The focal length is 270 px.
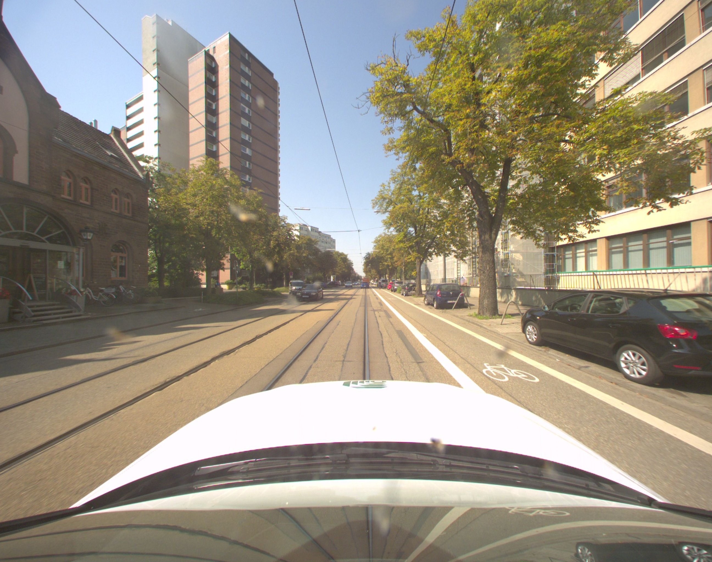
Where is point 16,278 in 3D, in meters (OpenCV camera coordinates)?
(-14.46, -0.04, 11.19)

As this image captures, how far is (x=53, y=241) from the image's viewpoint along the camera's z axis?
11393mm

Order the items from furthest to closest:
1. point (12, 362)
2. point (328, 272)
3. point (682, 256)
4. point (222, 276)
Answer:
point (328, 272) > point (222, 276) > point (682, 256) > point (12, 362)

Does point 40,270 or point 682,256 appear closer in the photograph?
point 40,270

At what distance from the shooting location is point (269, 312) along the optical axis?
1419 centimetres

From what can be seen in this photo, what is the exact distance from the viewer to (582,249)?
22.7 metres

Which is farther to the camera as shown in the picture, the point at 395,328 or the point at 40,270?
the point at 40,270

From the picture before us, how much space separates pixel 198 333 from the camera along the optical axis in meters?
8.50

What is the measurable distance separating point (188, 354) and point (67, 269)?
10384 millimetres

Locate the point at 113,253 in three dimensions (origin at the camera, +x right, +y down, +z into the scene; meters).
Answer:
(-14.99, -1.52, 16.13)

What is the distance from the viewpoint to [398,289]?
35.6 meters

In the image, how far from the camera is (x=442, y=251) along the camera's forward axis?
2559 centimetres

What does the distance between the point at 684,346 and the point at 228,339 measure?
29.7 ft

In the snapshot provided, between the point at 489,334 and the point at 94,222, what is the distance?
67.1 feet

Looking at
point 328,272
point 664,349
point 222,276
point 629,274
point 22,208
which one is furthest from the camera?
point 328,272

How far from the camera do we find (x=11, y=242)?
9505 millimetres

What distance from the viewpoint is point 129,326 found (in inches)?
401

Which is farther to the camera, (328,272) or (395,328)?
(328,272)

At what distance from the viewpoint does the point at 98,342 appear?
26.0ft

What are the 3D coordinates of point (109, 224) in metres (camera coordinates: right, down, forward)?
(-14.82, -3.20, 15.69)

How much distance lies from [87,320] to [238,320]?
18.6 feet

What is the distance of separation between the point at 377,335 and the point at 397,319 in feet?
11.8

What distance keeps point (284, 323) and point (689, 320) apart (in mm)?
9967
